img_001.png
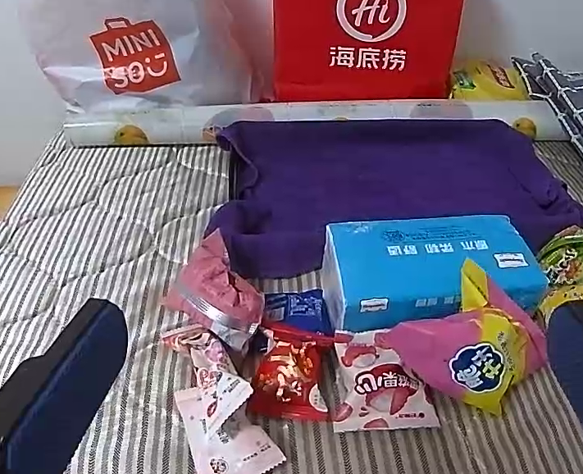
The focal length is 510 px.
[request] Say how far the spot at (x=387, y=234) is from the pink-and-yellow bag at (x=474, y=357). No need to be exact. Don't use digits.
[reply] twelve centimetres
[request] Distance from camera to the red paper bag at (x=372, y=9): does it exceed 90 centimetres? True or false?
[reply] false
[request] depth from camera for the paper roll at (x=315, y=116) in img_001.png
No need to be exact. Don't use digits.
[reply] fifty-seven centimetres
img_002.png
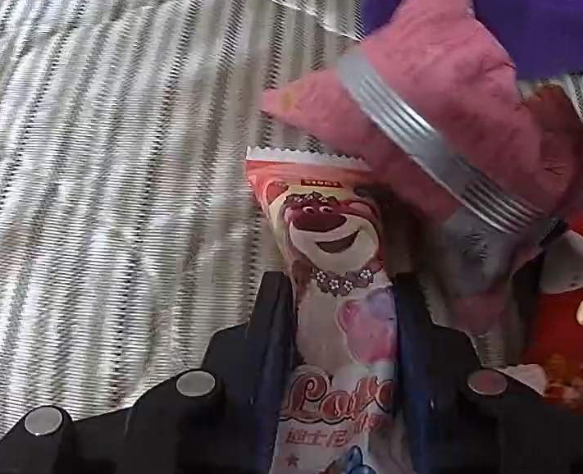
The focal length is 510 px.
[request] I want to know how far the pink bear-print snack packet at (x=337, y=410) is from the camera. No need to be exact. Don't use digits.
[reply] ten centimetres
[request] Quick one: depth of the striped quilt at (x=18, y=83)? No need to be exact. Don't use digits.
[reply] fifteen centimetres
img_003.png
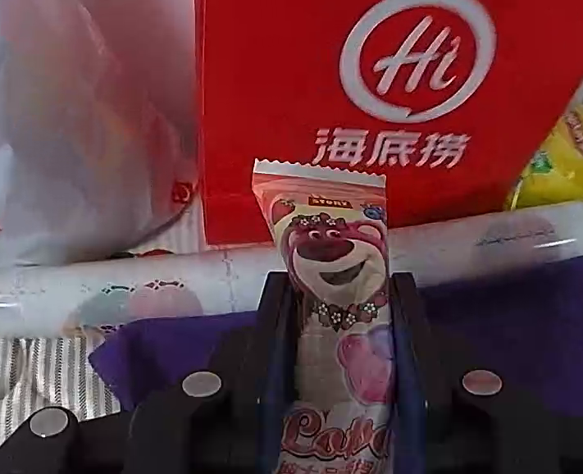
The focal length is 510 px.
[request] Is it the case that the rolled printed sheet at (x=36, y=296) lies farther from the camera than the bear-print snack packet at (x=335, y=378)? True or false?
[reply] true
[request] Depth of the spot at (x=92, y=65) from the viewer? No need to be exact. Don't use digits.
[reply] twenty-five centimetres
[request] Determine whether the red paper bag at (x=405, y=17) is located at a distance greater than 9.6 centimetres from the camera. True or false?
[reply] true
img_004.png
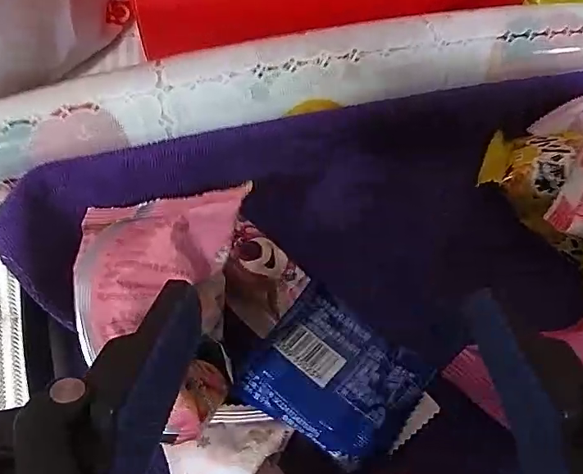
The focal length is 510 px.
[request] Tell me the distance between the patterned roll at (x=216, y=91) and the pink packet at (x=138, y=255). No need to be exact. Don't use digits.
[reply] eight centimetres
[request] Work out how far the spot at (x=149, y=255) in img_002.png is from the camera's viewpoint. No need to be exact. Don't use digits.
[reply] fourteen centimetres
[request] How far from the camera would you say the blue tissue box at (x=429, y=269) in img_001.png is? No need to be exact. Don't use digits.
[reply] thirty-five centimetres
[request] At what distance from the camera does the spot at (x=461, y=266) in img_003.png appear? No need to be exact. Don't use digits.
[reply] thirty-one centimetres
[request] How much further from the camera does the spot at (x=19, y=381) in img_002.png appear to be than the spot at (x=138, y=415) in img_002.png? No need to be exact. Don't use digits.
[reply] four centimetres
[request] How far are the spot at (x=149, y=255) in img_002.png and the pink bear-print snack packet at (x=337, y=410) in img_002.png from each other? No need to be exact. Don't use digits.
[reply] seven centimetres
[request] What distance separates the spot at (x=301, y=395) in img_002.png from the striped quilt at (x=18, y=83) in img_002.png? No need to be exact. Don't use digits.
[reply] fourteen centimetres
